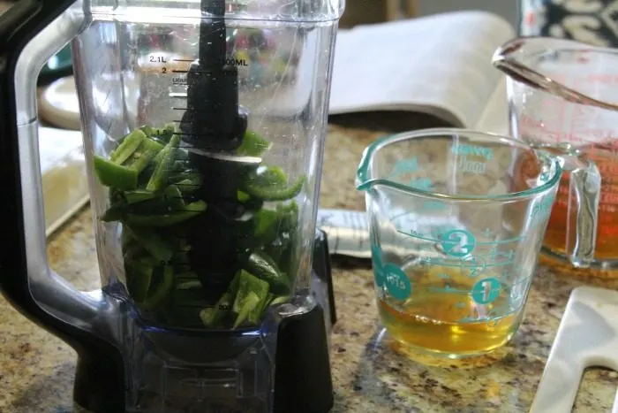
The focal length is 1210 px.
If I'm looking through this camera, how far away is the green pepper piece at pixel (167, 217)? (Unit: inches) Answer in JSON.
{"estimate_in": 26.0}
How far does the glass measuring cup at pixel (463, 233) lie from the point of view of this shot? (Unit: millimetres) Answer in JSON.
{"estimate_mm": 740}
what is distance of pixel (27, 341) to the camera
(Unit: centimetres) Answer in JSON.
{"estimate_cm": 75.9}
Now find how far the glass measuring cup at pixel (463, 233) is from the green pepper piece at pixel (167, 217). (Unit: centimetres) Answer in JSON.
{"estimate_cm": 18.9}
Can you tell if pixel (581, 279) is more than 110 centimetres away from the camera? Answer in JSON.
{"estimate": false}
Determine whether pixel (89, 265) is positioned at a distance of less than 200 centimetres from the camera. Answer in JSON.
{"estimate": true}
